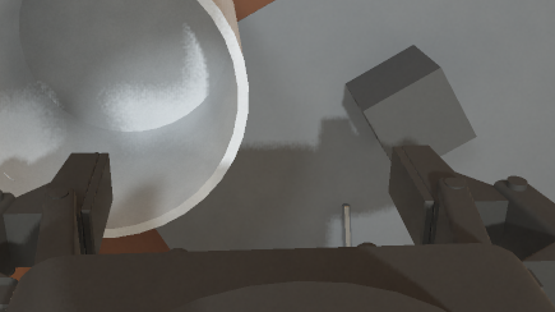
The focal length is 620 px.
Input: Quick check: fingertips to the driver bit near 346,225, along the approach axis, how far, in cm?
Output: 7.9 cm along the approach axis.
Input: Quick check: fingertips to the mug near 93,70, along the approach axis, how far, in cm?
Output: 8.3 cm along the approach axis.
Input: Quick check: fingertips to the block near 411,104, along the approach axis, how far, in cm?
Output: 5.5 cm along the approach axis.
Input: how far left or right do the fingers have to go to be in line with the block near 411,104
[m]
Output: For the block near 411,104: 0.062 m to the right.
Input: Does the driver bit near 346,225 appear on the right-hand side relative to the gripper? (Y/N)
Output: Y
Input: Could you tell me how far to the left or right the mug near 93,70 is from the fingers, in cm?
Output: Something like 5.8 cm to the left.
